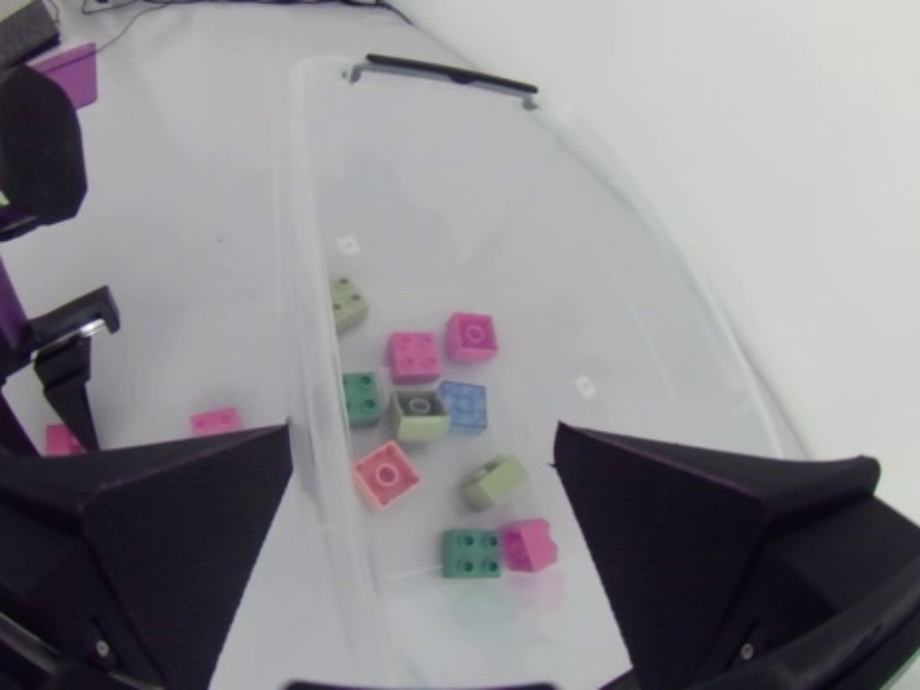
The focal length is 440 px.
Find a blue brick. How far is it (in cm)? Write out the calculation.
Position in the image: (462, 395)
Opposite edges: (463, 384), (463, 432)
Size in the image = 432 − 384 = 48 px
Real size ≈ 3.3 cm
Distance = focal length × real size ÷ size in the image = 440 × 3.3 ÷ 48 = 30.2 cm
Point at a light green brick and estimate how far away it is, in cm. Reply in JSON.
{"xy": [497, 478], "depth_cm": 26.7}
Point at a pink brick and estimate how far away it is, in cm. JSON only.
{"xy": [528, 547], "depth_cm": 23.4}
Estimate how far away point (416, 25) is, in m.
0.689
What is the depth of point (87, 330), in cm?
17.6
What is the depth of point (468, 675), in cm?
21.0
